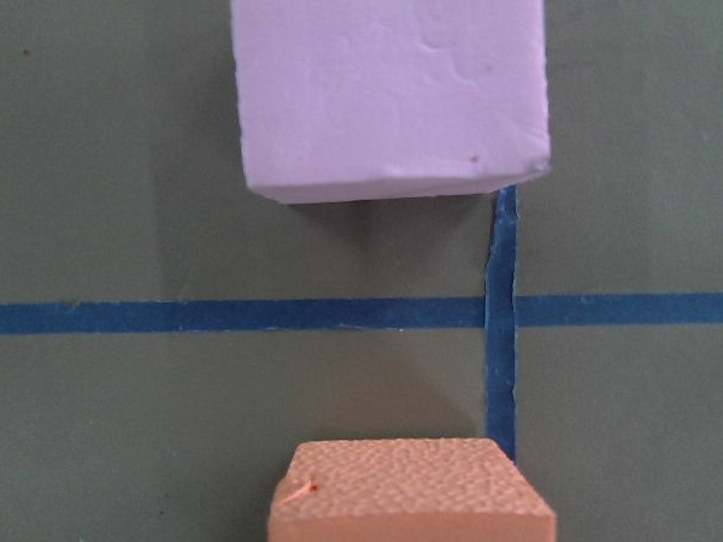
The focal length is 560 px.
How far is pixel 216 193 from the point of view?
172 millimetres

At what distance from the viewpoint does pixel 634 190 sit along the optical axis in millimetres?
173

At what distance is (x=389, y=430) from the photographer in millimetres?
177

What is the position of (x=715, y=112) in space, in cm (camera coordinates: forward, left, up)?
(17.2, -10.9, 4.9)

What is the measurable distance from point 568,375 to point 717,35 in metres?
0.11

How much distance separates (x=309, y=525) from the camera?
11.5 centimetres

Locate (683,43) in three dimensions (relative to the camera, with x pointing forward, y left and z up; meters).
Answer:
(0.171, -0.098, 0.069)

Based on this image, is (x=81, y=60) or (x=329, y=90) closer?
(x=329, y=90)

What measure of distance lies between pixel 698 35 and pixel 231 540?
0.21 metres

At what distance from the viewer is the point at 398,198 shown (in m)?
0.17

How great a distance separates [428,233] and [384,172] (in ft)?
0.20

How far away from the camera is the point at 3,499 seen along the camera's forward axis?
6.97 inches

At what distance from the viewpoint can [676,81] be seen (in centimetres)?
17.1

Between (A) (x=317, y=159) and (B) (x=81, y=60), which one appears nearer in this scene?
(A) (x=317, y=159)

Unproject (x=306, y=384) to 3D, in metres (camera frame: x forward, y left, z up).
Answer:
(0.176, 0.017, -0.036)

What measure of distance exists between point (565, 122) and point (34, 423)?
19.1cm

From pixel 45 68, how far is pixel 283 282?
9.7cm

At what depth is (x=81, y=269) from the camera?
0.17m

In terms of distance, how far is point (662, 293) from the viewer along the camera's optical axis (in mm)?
175

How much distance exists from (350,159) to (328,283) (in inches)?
2.62

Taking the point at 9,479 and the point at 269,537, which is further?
the point at 9,479
